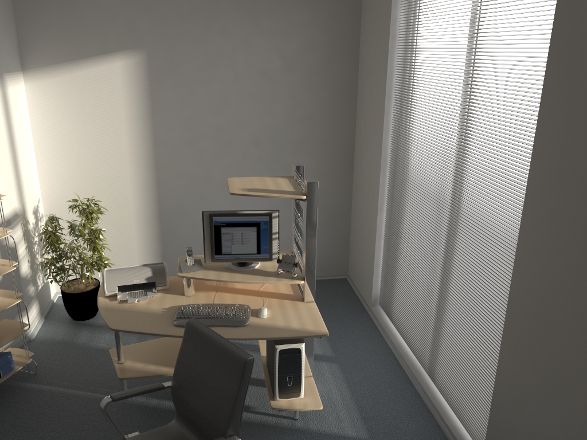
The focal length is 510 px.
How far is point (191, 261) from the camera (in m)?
3.456
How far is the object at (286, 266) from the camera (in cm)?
343.9
